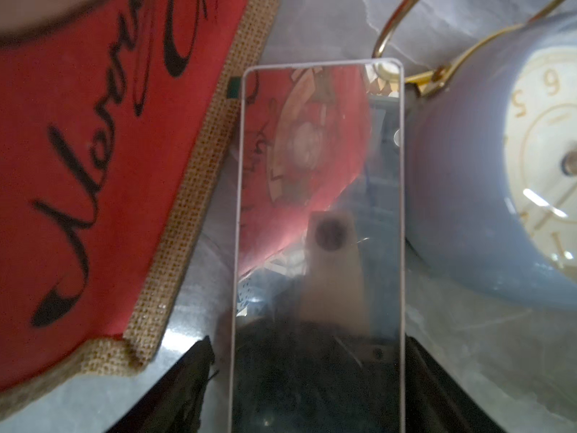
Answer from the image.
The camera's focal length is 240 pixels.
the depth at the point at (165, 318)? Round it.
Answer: approximately 10 cm
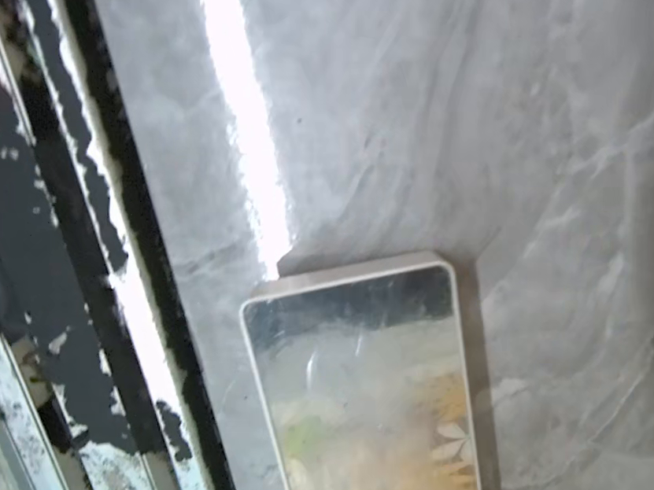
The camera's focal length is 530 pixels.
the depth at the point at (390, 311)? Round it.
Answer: approximately 16 cm
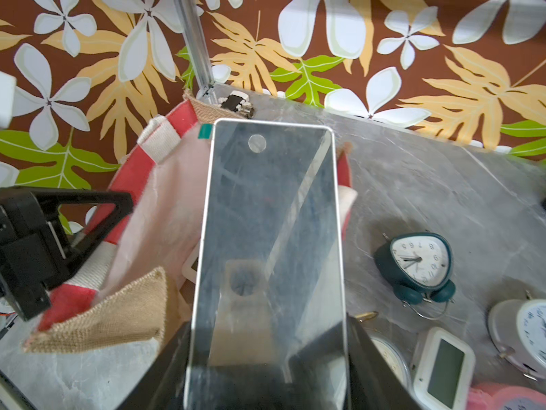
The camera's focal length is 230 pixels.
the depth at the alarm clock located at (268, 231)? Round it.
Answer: approximately 9 cm
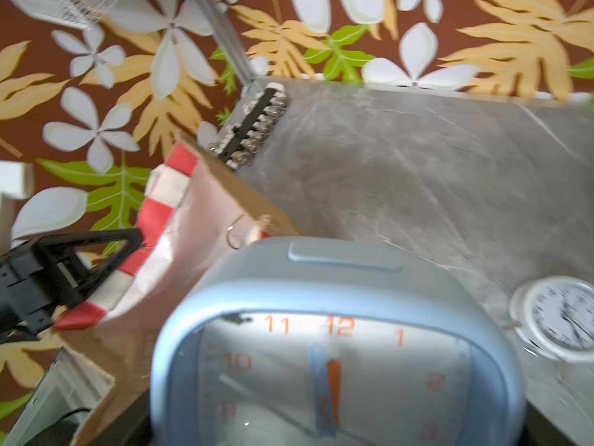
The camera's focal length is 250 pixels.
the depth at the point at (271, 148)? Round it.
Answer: approximately 58 cm
